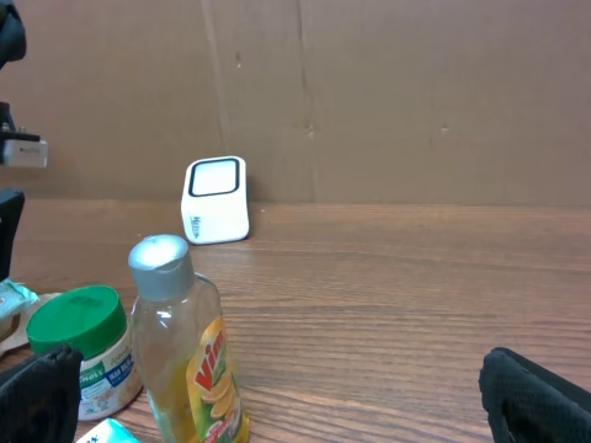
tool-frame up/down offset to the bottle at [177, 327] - Down 6.9cm
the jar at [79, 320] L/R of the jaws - Left
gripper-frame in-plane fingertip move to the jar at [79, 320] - Left 15.6cm / down 11.6cm
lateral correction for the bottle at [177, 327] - Left 6.0cm
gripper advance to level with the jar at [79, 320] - 16.0cm
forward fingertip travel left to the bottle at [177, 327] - 9.7cm
